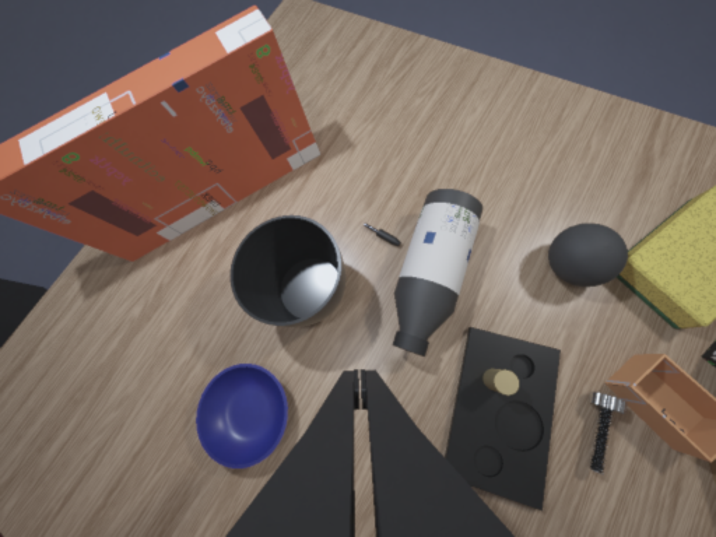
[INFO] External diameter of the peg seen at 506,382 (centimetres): 2
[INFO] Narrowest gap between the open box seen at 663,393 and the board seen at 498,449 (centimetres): 4
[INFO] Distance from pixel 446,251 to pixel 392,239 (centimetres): 7
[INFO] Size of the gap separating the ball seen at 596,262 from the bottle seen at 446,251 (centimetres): 7
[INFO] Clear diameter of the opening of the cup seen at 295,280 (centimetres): 9
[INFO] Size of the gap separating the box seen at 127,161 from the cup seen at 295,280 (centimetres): 9
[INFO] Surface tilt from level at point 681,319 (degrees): 90
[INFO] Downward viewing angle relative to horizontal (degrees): 72
